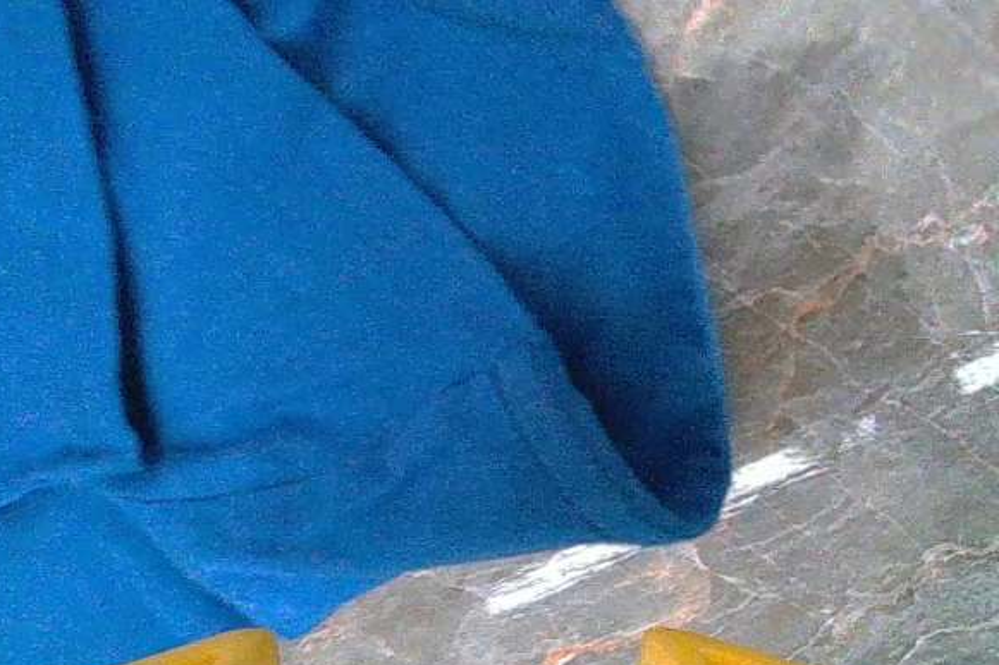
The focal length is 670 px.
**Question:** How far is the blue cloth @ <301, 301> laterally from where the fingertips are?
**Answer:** left 3.4 cm

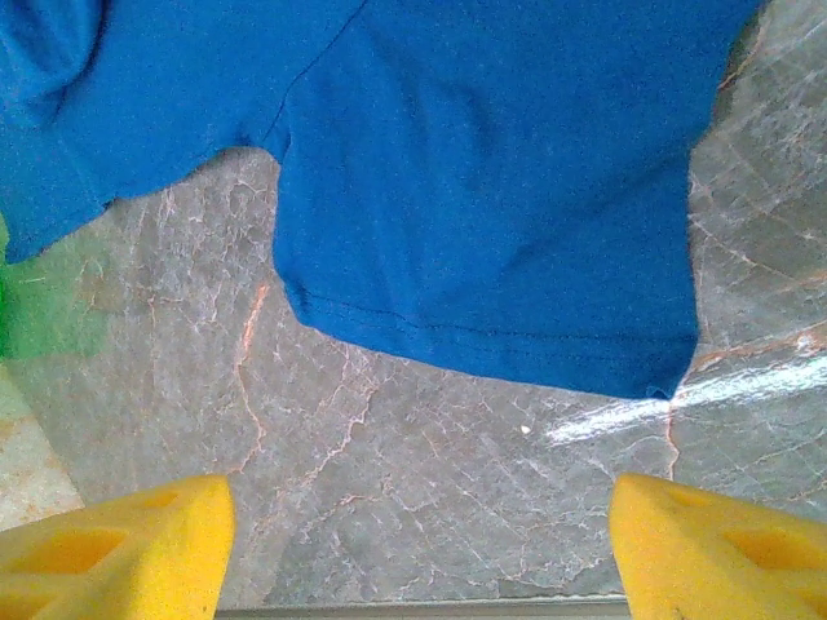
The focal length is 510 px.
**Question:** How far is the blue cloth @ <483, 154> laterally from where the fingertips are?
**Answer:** right 2.1 cm

